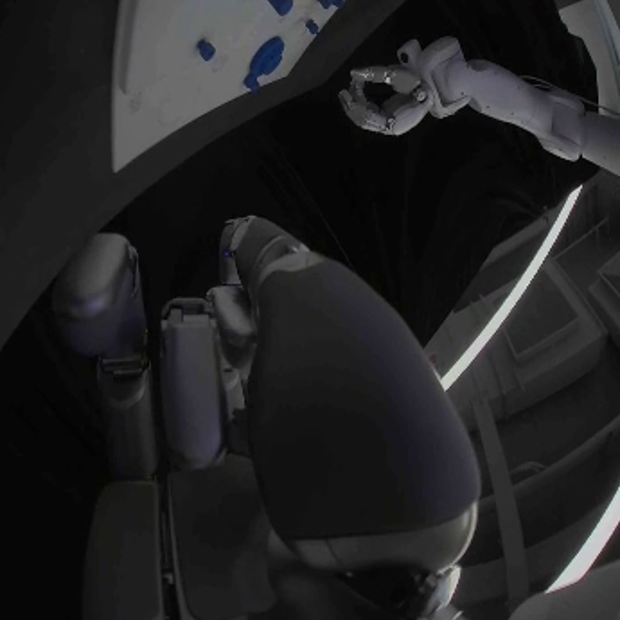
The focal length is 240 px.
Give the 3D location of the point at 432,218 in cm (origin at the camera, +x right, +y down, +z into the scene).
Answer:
(58.8, -34.3, 105.3)

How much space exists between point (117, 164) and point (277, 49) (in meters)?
0.25

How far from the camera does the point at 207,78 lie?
0.22 m

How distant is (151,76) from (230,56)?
12.6cm

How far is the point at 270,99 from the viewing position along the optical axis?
0.49 meters

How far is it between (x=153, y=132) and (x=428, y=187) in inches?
42.32

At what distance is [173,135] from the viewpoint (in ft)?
0.90

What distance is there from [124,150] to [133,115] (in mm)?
41

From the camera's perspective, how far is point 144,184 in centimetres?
30.4

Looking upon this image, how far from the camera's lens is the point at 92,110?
0.389ft

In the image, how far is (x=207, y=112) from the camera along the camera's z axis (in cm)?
30.3

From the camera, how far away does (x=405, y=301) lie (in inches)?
49.60

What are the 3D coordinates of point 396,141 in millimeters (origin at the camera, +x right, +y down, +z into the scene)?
(361, -547, 870)

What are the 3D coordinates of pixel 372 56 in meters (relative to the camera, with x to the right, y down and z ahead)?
(0.235, -0.701, 0.654)

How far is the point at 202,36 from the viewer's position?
0.14 meters

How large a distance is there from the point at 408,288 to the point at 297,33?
3.648 ft

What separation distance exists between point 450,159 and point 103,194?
3.907ft

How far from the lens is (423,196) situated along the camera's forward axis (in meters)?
0.99
